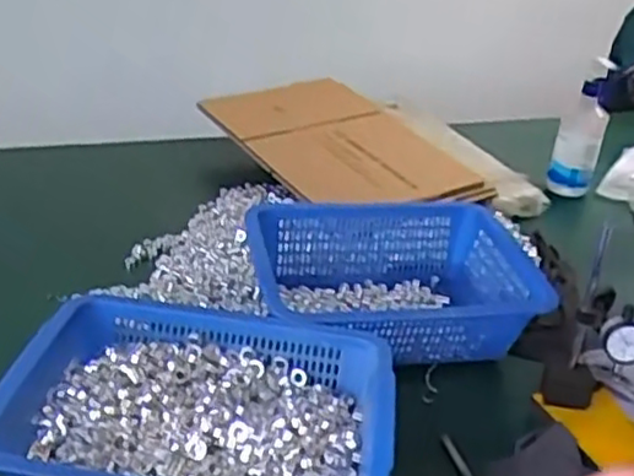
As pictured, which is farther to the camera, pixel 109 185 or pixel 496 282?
pixel 109 185

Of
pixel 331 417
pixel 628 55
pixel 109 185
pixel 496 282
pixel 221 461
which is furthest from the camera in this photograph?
pixel 628 55

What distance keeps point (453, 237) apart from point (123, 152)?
60.7cm

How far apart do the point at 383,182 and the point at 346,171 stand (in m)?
0.06

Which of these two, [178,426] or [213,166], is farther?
[213,166]

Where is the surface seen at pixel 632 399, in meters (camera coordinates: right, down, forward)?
(0.306, 0.157, 0.768)

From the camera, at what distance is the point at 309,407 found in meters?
0.68

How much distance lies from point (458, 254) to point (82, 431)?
535 mm

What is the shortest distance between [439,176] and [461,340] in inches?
15.47

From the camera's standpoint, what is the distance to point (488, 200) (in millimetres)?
1143

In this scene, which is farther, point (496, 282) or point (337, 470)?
point (496, 282)

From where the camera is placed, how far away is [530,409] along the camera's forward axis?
2.652 ft

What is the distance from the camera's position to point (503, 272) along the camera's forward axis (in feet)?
2.97

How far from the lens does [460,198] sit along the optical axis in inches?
44.94

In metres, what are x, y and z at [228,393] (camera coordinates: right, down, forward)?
(-0.078, 0.137, 0.682)

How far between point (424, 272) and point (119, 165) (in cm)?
58.1

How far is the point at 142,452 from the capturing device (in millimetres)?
588

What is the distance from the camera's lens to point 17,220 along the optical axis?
1.08 meters

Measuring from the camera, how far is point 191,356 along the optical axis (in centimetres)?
70.1

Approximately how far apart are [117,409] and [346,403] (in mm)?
206

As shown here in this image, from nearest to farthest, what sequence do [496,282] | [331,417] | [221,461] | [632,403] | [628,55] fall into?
[221,461], [331,417], [632,403], [496,282], [628,55]

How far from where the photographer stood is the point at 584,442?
28.67 inches

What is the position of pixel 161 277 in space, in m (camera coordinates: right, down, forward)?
(-0.189, 0.048, 0.932)
